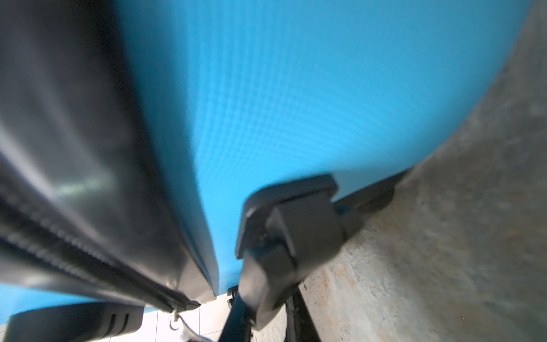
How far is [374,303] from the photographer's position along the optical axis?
10.6cm

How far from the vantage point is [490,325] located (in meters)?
0.060

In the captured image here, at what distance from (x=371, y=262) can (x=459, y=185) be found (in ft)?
0.191

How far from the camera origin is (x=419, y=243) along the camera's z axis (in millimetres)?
80

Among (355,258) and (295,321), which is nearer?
(295,321)

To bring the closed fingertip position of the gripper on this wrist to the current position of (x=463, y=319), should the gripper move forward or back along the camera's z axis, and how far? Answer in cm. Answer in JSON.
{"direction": "back", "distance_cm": 2.7}

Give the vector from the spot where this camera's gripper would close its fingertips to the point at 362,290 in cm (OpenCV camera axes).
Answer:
(6.1, 0.9, 2.0)

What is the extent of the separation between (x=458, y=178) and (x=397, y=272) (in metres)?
0.049

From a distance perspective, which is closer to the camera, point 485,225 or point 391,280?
point 485,225

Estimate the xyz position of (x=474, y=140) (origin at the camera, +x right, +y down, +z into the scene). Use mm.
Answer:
(66, -13, 60)

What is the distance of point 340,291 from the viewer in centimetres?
13.6

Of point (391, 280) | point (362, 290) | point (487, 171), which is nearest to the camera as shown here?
point (487, 171)

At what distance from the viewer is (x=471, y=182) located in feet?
0.203

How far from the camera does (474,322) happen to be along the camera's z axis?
0.064 meters

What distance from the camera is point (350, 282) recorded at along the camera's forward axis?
12.5cm

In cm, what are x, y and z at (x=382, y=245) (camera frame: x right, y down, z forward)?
(6.1, 3.0, 9.9)

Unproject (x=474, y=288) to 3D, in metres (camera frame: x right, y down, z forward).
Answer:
(0.070, 0.032, 0.063)

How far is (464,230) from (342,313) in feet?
0.333

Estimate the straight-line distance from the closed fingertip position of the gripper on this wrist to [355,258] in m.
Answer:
0.064

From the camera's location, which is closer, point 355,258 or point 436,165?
point 436,165

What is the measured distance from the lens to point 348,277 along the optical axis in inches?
5.03

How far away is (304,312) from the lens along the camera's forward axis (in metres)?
0.068

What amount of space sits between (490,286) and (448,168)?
3.6 cm

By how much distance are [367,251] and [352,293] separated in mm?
34

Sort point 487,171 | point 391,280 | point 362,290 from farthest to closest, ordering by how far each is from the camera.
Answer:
1. point 362,290
2. point 391,280
3. point 487,171
